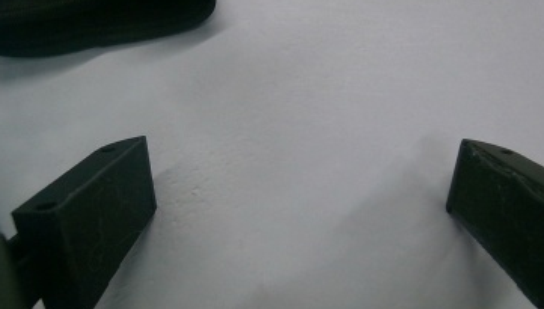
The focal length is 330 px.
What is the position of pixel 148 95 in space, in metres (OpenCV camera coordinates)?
(-0.044, -0.021, 0.117)

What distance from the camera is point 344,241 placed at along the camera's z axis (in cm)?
9.5

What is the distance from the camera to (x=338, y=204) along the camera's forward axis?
10.0 cm

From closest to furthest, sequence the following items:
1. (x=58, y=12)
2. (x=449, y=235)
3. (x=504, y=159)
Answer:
(x=504, y=159)
(x=449, y=235)
(x=58, y=12)

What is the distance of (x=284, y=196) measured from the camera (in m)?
0.10

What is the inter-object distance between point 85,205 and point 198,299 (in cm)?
4.1

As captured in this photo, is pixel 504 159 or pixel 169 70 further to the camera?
pixel 169 70

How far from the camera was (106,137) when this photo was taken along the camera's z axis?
109 mm

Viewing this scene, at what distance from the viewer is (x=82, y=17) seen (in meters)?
0.12

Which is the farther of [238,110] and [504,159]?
[238,110]

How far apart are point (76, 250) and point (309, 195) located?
0.207 ft

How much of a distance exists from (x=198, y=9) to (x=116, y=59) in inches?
1.43

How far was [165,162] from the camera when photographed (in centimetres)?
10.6

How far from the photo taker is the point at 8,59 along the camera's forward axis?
0.406 ft

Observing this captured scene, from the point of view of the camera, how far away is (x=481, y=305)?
88 millimetres

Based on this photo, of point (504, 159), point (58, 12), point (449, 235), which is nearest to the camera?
point (504, 159)

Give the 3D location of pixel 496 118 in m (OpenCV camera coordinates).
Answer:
(0.080, -0.013, 0.115)

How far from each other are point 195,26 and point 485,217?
0.12 meters

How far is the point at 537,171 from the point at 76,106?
135mm

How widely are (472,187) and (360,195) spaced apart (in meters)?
0.03

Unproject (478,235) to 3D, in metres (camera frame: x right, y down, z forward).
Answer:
(0.051, 0.020, 0.078)

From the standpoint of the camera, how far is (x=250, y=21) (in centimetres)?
13.3
